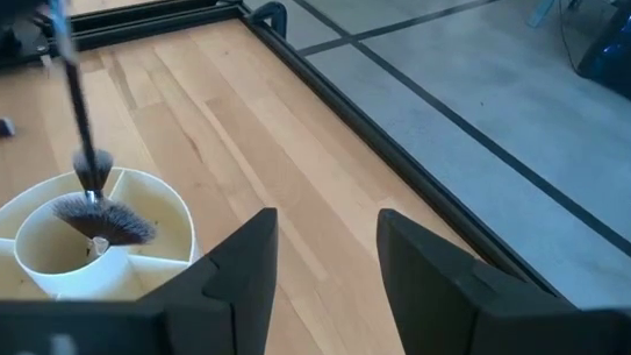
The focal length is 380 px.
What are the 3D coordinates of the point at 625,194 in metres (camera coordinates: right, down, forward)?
(1.390, 0.077, 1.773)

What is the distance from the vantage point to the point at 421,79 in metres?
2.158

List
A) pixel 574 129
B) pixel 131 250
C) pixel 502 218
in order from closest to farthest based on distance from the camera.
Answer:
1. pixel 131 250
2. pixel 502 218
3. pixel 574 129

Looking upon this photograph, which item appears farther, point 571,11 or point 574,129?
point 571,11

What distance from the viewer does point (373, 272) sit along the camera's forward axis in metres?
0.378

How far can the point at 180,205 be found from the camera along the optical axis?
11.73 inches

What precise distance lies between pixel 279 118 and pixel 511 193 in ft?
4.878

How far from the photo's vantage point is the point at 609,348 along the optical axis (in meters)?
0.040

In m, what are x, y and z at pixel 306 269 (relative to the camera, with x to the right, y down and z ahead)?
(-0.010, 0.089, 0.370)

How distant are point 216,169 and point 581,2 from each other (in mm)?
3459

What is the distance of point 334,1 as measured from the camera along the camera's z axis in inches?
104.80

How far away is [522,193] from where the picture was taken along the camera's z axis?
169.1 centimetres

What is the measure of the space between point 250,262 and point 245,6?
2.194ft

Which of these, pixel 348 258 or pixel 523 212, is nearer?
pixel 348 258

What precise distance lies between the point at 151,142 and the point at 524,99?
2.226 m

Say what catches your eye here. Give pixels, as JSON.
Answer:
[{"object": "thin dark makeup brush", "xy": [79, 97]}]

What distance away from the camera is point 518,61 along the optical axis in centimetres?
242.9

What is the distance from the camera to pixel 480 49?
2462mm
